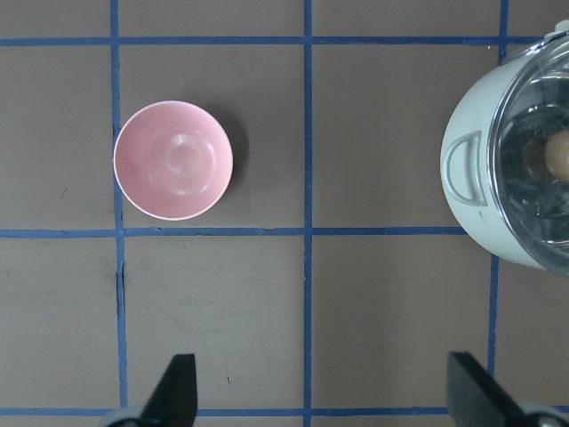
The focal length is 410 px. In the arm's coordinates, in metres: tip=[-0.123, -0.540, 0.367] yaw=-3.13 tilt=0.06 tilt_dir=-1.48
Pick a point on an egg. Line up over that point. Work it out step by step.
Egg: pixel (554, 168)
Spot straight below the gripper: (298, 245)
Offset right in the image ≈ 0.288 m
Offset up in the image ≈ 0.093 m
Image right, in the arm's axes = (cos(yaw), sin(yaw)) = (cos(-3.13), sin(-3.13)) = (-1.000, -0.012)
Image up, in the arm's axes = (-sin(yaw), cos(yaw)) = (0.012, -1.000)
Move = offset right × image right + offset up × image up = 0.288 × (-1.000, -0.012) + 0.093 × (0.012, -1.000) = (-0.287, -0.096) m
Target = tip + move = (-0.123, -0.540) + (-0.287, -0.096) = (-0.410, -0.636) m
Distance to move = √((-0.287)² + (-0.096)²) = 0.303 m
Lined up to begin with (within 0.02 m)? 0.303 ≥ 0.02, so no
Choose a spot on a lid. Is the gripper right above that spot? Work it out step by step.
Lid: pixel (528, 171)
Spot straight below the gripper: (298, 245)
Offset right in the image ≈ 0.268 m
Offset up in the image ≈ 0.090 m
Image right, in the arm's axes = (cos(yaw), sin(yaw)) = (cos(-3.13), sin(-3.13)) = (-1.000, -0.012)
Image up, in the arm's axes = (-sin(yaw), cos(yaw)) = (0.012, -1.000)
Move = offset right × image right + offset up × image up = 0.268 × (-1.000, -0.012) + 0.090 × (0.012, -1.000) = (-0.267, -0.093) m
Target = tip + move = (-0.123, -0.540) + (-0.267, -0.093) = (-0.390, -0.633) m
Distance to move = √((-0.267)² + (-0.093)²) = 0.283 m
Lined up (within 0.02 m)? 0.283 ≥ 0.02, so no
